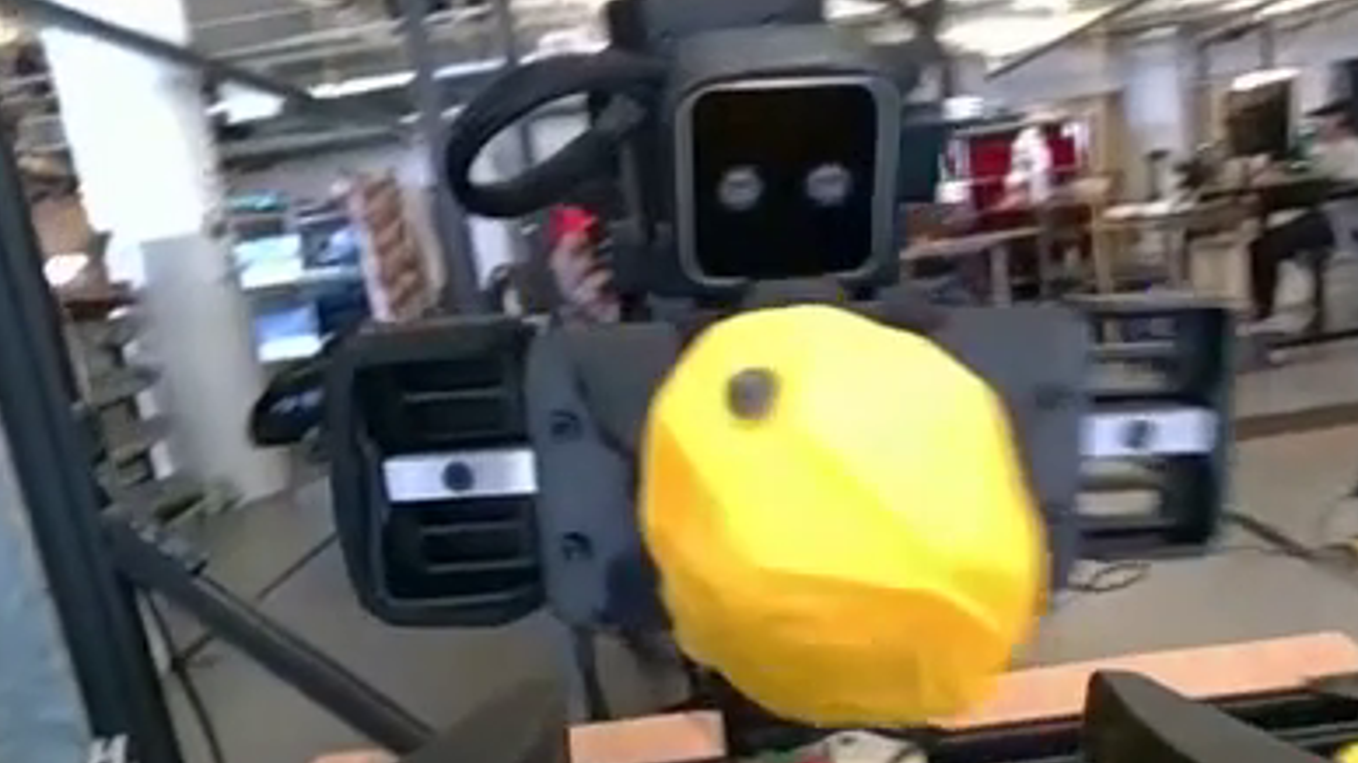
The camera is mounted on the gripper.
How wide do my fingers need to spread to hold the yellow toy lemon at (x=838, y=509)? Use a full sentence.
In reality, the yellow toy lemon at (x=838, y=509) is 51 mm wide.
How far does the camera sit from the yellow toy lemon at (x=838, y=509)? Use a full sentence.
The distance between the camera and the yellow toy lemon at (x=838, y=509) comes out to 134 mm.
